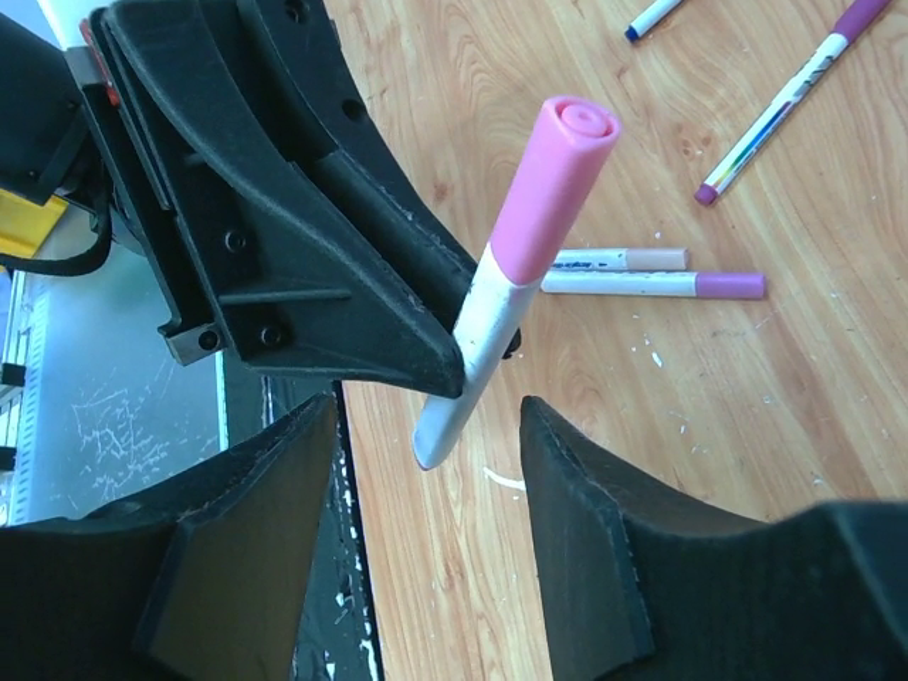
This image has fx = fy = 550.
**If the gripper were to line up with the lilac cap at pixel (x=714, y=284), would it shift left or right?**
Right

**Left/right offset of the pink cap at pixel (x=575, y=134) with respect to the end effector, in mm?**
24 mm right

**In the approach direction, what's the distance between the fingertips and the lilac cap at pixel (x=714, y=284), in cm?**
Around 11.5 cm

